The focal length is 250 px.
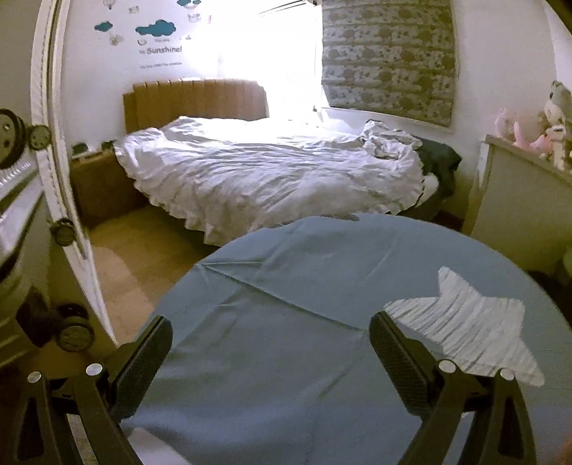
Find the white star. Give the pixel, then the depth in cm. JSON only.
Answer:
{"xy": [472, 325], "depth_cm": 19.6}

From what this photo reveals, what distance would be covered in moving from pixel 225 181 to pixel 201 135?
3.639ft

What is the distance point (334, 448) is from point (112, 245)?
1.595 m

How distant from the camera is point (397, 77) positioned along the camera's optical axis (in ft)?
5.049

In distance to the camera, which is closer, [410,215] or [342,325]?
[342,325]

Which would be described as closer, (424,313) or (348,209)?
(424,313)

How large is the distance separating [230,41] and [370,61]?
150.4cm

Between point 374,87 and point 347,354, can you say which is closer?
point 347,354

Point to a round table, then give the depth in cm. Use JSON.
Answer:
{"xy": [276, 269], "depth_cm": 26.3}

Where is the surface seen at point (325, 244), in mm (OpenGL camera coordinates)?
(50, -15, -313)

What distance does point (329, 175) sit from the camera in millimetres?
703

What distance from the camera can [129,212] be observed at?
162.4 centimetres

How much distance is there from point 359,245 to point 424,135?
1782 millimetres

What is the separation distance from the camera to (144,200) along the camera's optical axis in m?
1.677

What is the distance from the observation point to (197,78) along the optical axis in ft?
6.533

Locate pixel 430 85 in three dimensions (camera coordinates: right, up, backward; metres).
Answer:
(1.104, 1.124, -1.380)

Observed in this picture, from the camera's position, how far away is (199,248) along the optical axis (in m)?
1.264

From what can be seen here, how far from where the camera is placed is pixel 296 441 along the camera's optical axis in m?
0.115

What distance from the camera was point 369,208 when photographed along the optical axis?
2.216ft
